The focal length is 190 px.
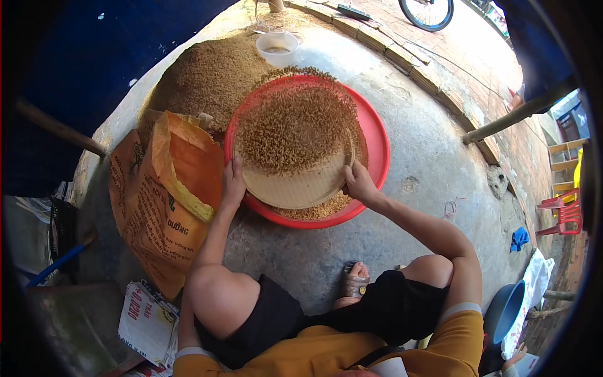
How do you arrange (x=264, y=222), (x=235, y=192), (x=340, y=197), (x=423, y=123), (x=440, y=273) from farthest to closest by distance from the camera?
(x=423, y=123) > (x=264, y=222) > (x=340, y=197) > (x=235, y=192) > (x=440, y=273)

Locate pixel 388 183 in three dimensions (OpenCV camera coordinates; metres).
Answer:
(0.314, -0.014, 0.636)

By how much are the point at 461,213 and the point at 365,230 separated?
0.489 meters

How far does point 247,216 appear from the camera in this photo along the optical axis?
60.2 cm

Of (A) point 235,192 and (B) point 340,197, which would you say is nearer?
(A) point 235,192

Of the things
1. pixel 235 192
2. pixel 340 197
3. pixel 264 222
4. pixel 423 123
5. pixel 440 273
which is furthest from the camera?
pixel 423 123

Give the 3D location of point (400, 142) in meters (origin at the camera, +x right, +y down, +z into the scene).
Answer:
(0.398, -0.179, 0.672)

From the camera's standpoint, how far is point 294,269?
56.8 centimetres

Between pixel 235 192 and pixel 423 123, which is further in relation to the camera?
pixel 423 123

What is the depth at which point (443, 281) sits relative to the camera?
0.201m

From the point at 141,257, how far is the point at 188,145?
0.485 m

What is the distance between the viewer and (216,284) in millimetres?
217

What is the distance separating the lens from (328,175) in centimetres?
42.5

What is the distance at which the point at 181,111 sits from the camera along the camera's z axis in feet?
1.812

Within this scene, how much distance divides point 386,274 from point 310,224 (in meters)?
0.233

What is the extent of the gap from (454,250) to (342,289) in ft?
1.240

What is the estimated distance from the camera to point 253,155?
36.5cm

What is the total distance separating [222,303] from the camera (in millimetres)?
206

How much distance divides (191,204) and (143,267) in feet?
1.653

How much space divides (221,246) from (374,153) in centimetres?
49.9

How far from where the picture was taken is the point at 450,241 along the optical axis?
0.261 metres

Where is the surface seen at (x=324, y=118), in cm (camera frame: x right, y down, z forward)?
(4.5, -12.5, 33.1)
